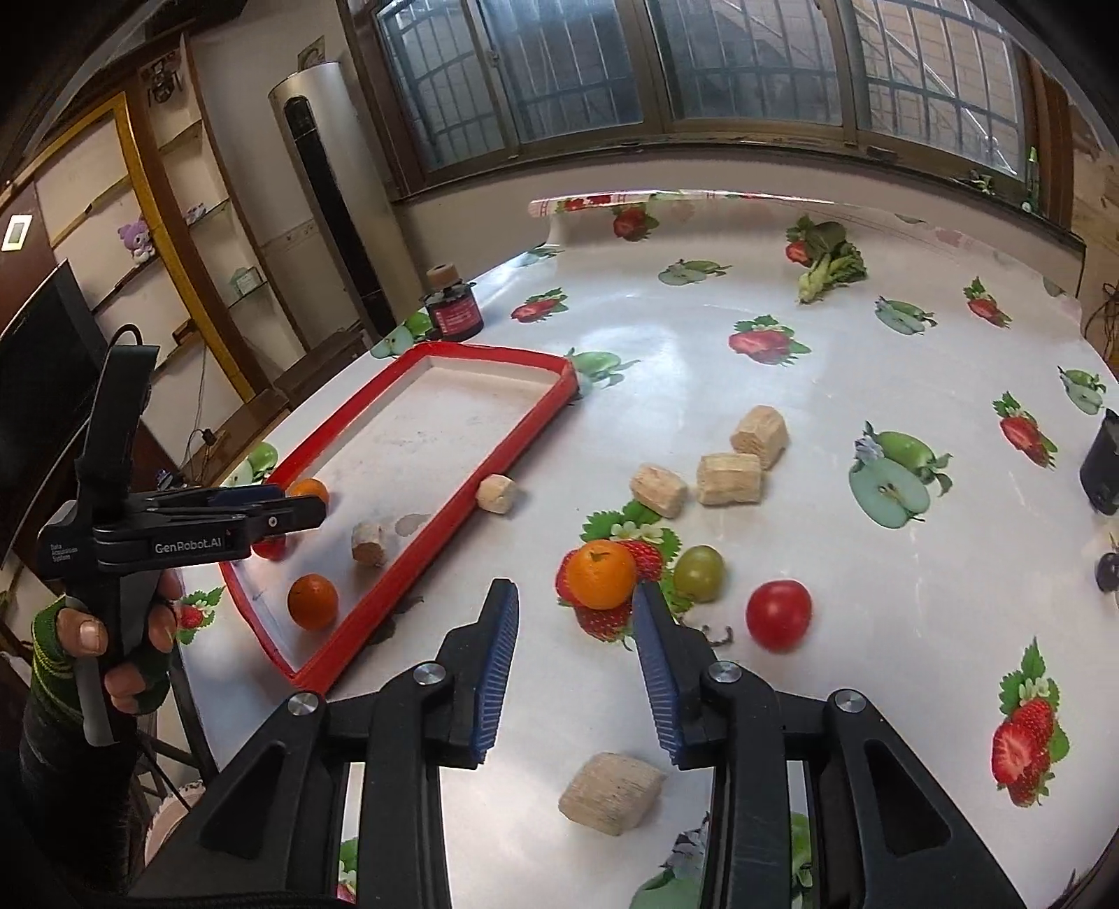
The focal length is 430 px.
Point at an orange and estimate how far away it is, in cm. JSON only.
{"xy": [600, 575], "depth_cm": 20.0}
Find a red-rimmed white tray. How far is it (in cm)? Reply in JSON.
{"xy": [402, 459], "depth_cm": 33.7}
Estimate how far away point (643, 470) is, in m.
0.243
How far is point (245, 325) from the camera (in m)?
1.536
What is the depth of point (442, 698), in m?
0.074
